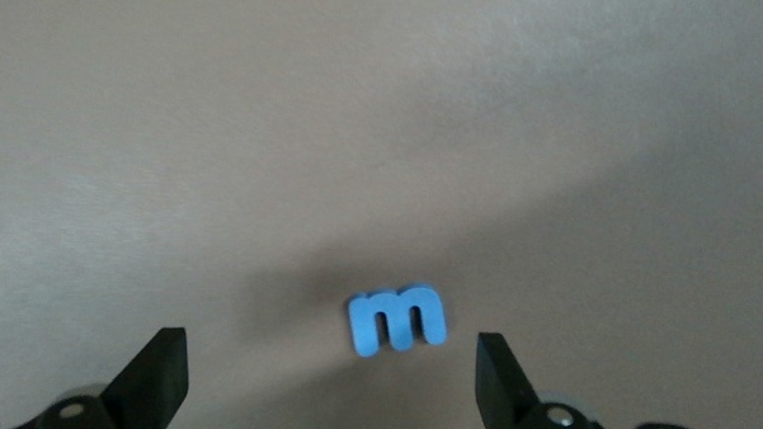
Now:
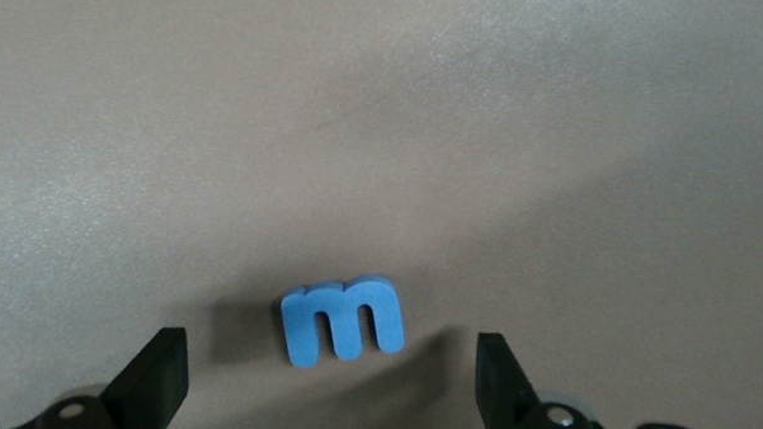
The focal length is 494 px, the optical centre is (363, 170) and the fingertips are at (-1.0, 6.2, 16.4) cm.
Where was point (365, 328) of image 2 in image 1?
[415, 325]
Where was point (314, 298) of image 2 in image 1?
[374, 301]
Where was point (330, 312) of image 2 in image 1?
[388, 313]
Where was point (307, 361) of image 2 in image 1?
[369, 351]
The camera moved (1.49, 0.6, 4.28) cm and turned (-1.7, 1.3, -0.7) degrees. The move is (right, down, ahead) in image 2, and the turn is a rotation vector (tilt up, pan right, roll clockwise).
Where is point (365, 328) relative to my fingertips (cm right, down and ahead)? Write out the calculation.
Match in image 1: (415, 325)
Lens distortion: small
With the camera's turn undone = (415, 325) rotated by (1.7, -1.3, 0.7) degrees = (401, 309)
Parallax in x = 401 - 365 = 36 px
Pixels from centre = 401 - 363 = 38 px
Depth = (focal length * move right - pixels from centre * move ahead) / parallax = (494 * 1.49 - 38 * 4.28) / 36 = (736.06 - 162.64) / 36 = 573.42 / 36 = 15.9 cm
Right of the camera = (x - centre x) * depth / focal length = (365 - 363) * 15.9 / 494 = 0.1 cm
Down from the camera = (y - centre y) * depth / focal length = (328 - 170) * 15.9 / 494 = 5.1 cm
Offset = (right, down, depth) - fingertips = (0.1, 5.1, 15.9) - (-1.0, 6.2, 16.4) = (1.1, -1.1, -0.5) cm
Between the fingers? maybe
